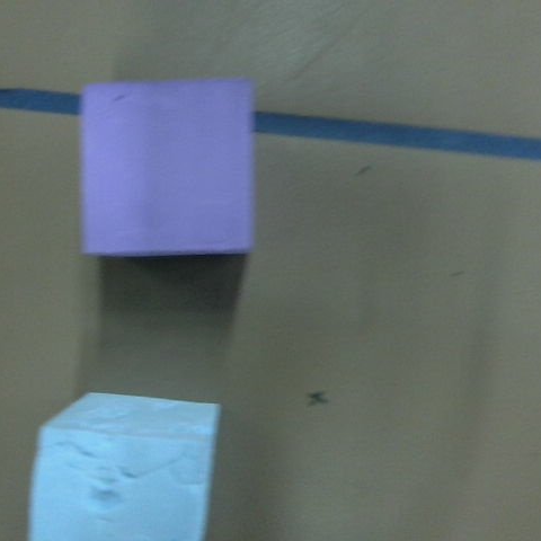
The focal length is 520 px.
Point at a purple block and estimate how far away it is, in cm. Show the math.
Position in the image: (166, 143)
Edge pixels: (166, 82), (168, 254)
Size in pixels = √((168 - 166)² + (254 - 82)²) = 172 px
Real size ≈ 6.0 cm
Depth = focal length × real size / size in pixels = 520 × 6.0 / 172 = 18.1 cm
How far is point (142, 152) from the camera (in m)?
0.183
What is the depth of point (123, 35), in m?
0.242
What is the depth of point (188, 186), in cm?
18.3
